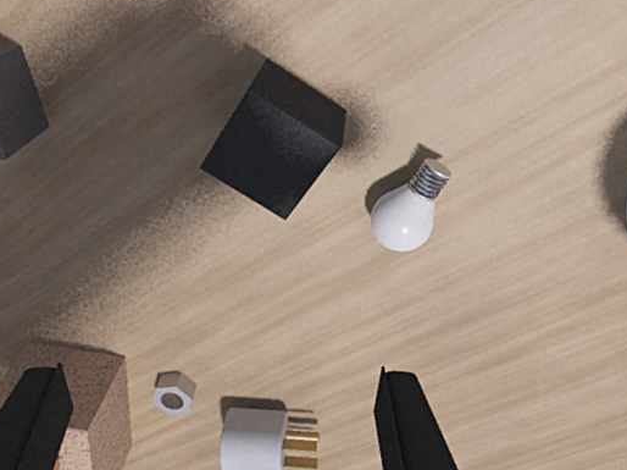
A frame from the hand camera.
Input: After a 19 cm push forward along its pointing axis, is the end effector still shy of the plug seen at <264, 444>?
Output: nope
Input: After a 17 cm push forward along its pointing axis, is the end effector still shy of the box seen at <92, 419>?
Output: nope
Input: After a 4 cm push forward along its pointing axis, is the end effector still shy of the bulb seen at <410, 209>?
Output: yep
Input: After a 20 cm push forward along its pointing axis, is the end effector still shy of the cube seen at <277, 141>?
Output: nope
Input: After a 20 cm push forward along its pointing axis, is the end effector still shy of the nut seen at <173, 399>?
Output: nope
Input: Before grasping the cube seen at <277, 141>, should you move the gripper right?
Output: yep
